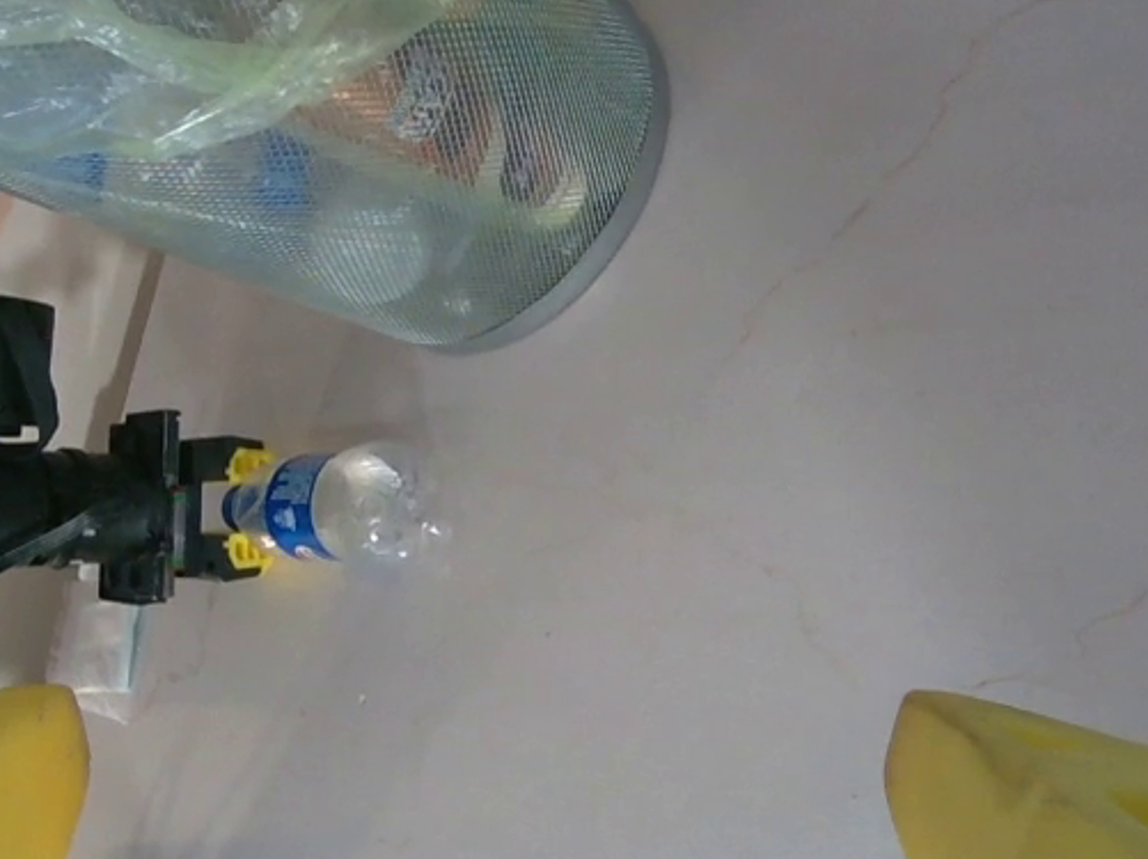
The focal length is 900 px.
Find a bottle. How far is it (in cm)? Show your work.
Pixel: (354, 505)
Edges: (233, 528), (430, 495)
Apparent size = sqrt((430 - 233)**2 + (528 - 495)**2) = 200 px
Physical size ~ 10.7 cm
Depth = focal length * physical size / apparent size = 900 * 10.7 / 200 = 48.1 cm
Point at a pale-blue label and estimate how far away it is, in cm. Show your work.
Pixel: (292, 486)
Edges: (295, 460), (299, 558)
Apparent size = sqrt((299 - 295)**2 + (558 - 460)**2) = 98 px
Physical size ~ 5.0 cm
Depth = focal length * physical size / apparent size = 900 * 5.0 / 98 = 45.9 cm
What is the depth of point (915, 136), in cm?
34.4
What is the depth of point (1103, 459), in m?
0.274
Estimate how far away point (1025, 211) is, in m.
0.309
